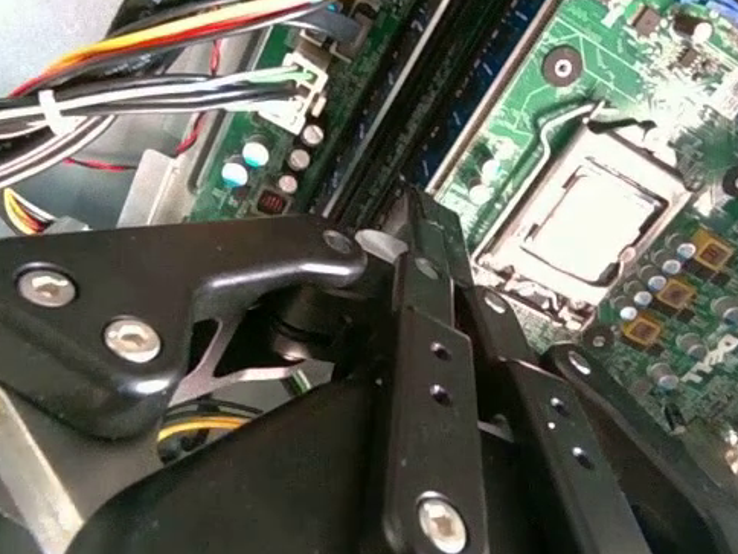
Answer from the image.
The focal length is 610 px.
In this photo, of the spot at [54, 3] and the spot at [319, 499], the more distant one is the spot at [54, 3].
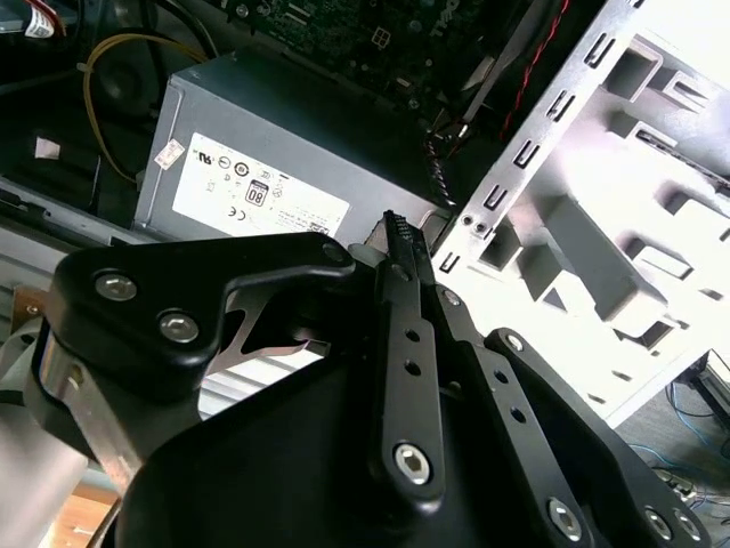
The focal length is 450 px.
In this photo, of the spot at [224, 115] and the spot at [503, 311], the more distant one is the spot at [503, 311].
